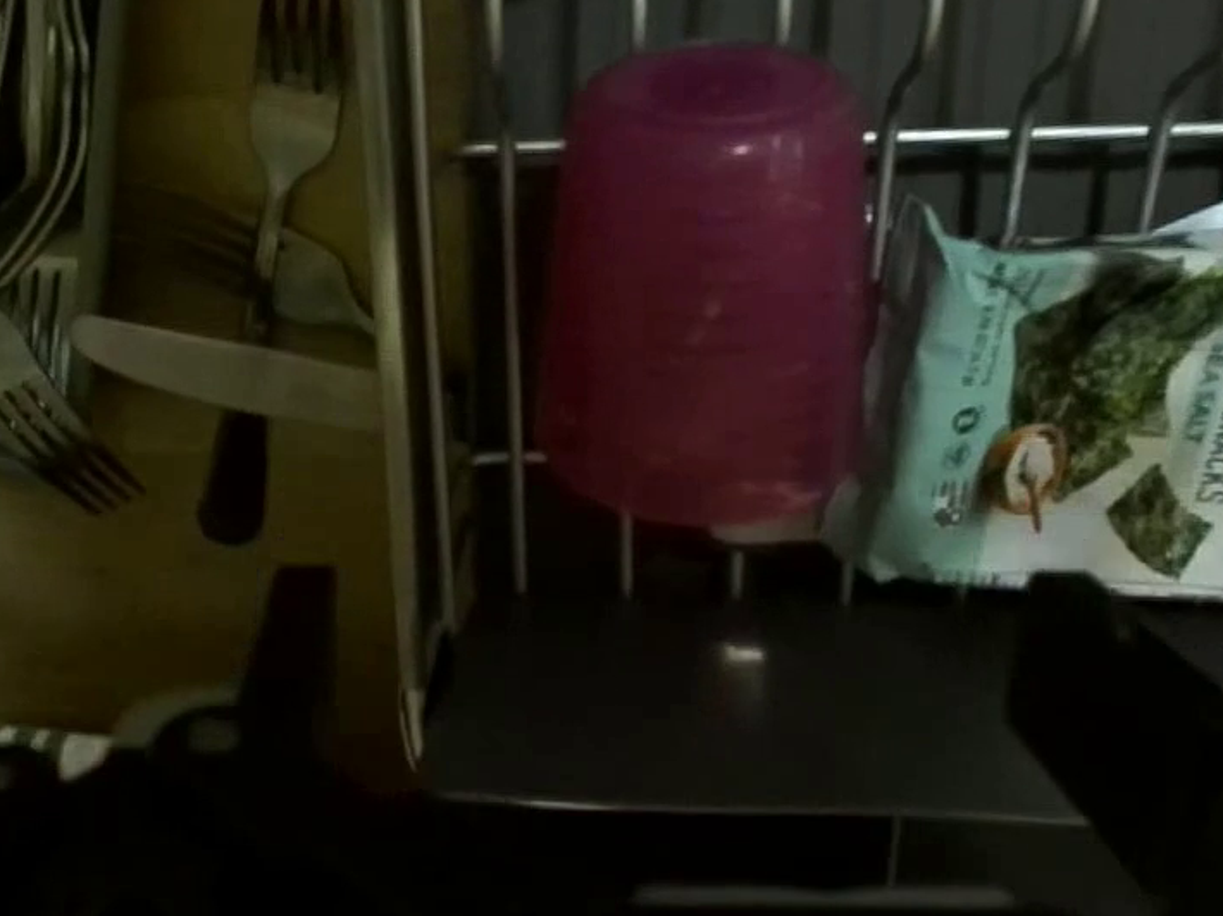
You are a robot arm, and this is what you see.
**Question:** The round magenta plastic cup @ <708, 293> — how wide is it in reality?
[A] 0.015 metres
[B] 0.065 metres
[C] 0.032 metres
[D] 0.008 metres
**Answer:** B

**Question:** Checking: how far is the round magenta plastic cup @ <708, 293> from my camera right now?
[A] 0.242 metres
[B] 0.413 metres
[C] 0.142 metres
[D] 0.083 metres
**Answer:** A

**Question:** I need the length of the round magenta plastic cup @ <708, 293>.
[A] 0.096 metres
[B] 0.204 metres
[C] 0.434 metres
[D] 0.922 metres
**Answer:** A

